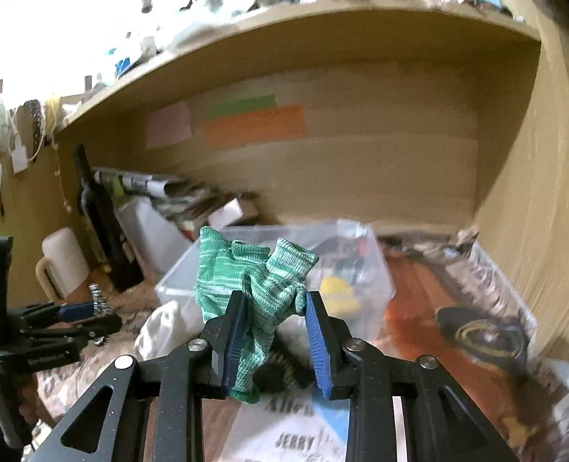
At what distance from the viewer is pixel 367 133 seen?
372 millimetres

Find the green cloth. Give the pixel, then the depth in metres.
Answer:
(254,281), 0.128 metres

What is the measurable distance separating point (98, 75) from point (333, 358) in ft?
1.833

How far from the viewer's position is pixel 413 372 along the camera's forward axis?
0.064m

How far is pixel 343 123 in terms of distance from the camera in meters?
0.376

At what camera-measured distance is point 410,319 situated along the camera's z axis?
25.9 centimetres

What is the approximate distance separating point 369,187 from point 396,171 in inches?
2.23

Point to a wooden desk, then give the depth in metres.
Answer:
(407,277), 0.334 metres

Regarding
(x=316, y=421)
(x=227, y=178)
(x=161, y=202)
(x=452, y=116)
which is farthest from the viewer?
(x=227, y=178)

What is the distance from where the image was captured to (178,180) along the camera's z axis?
43.2 centimetres

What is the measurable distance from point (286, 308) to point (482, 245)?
0.388m

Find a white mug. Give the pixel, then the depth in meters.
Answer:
(63, 262), 0.312 meters

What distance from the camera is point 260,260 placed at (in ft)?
0.458

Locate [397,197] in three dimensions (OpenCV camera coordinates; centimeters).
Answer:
(20.1, -6.1, 40.1)

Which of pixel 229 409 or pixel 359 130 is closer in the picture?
pixel 229 409

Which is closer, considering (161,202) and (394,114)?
(394,114)

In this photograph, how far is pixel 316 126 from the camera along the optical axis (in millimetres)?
392

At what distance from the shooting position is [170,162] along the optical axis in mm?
504

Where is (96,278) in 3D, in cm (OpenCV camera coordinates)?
(-38.1, 9.4, 38.1)

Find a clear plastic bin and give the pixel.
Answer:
[375, 277]

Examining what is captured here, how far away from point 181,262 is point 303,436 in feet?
0.813
